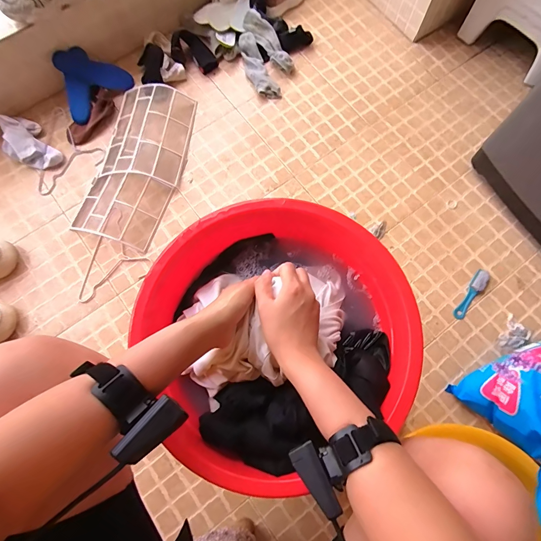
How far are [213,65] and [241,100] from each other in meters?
0.16

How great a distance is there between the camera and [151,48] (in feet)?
3.39

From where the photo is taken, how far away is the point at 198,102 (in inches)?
41.62

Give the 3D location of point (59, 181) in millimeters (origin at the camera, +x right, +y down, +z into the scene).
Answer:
(-615, -259, 978)

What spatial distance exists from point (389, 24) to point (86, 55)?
0.99 m

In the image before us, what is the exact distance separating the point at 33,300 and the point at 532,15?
1637 millimetres

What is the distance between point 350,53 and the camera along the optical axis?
1.11 meters

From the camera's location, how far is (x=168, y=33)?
1.10 metres

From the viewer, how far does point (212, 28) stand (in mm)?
1064

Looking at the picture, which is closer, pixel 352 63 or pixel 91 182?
pixel 91 182

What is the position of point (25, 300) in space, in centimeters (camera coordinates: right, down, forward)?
(-66.5, 8.2, 89.8)

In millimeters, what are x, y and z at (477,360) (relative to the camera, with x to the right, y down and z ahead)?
(532, 231, 817)

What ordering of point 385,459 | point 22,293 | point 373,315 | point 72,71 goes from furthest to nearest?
point 72,71
point 22,293
point 373,315
point 385,459

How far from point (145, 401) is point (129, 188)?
0.76m

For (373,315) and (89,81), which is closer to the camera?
(373,315)

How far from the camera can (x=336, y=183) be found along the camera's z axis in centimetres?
98.2

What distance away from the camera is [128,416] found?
0.33 m

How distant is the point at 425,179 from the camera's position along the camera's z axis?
977 mm

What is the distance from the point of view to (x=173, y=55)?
3.521ft

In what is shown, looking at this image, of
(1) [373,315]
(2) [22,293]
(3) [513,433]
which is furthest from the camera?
(2) [22,293]

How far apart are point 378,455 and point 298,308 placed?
176mm

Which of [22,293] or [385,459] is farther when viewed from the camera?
[22,293]

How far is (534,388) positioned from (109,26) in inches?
55.75
